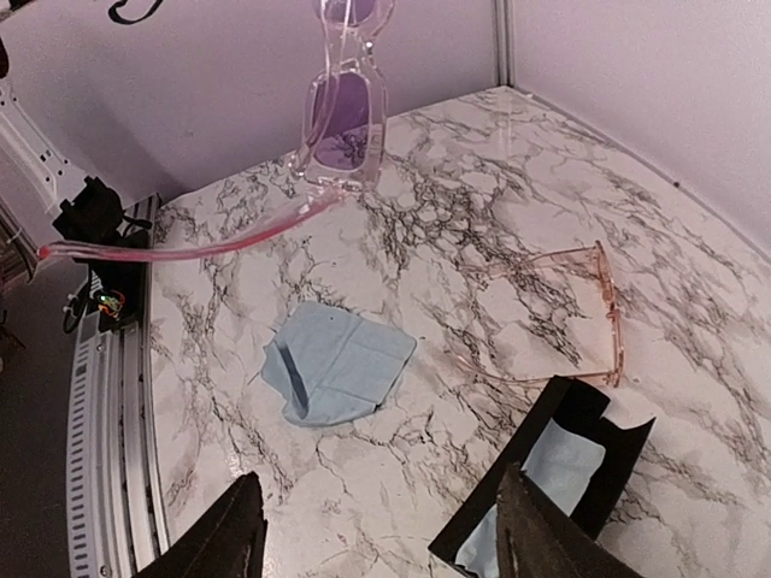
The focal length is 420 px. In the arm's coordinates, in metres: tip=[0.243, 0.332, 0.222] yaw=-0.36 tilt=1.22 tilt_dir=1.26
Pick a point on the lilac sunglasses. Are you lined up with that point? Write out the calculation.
Lilac sunglasses: pixel (343, 114)
Spot straight below the gripper: (422, 567)
Offset right in the picture ~ -0.010 m
Offset up in the picture ~ 0.159 m
Picture right, in the arm's axes = (cos(yaw), sin(yaw)) = (cos(-0.36), sin(-0.36)) = (0.936, -0.352)
Picture up, in the arm's axes = (-sin(yaw), cos(yaw)) = (0.352, 0.936)
Move = offset right * picture right + offset up * picture up = -0.010 * (0.936, -0.352) + 0.159 * (0.352, 0.936) = (0.047, 0.152) m
Goal = tip + move = (0.243, 0.332) + (0.047, 0.152) = (0.290, 0.484) m
Length of the move = sqrt(0.047**2 + 0.152**2) = 0.159 m
Lined up (within 0.02 m)? 0.159 >= 0.02, so no
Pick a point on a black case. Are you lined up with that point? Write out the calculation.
Black case: pixel (576, 407)
Spot straight below the gripper: (422, 567)
Offset right in the picture ~ 0.130 m
Offset up in the picture ~ 0.104 m
Picture right, in the arm's axes = (cos(yaw), sin(yaw)) = (cos(-0.36), sin(-0.36)) = (0.936, -0.352)
Picture up, in the arm's axes = (-sin(yaw), cos(yaw)) = (0.352, 0.936)
Move = offset right * picture right + offset up * picture up = 0.130 * (0.936, -0.352) + 0.104 * (0.352, 0.936) = (0.158, 0.052) m
Goal = tip + move = (0.243, 0.332) + (0.158, 0.052) = (0.401, 0.384) m
Length of the move = sqrt(0.158**2 + 0.052**2) = 0.166 m
Lined up (within 0.02 m)? 0.166 >= 0.02, so no
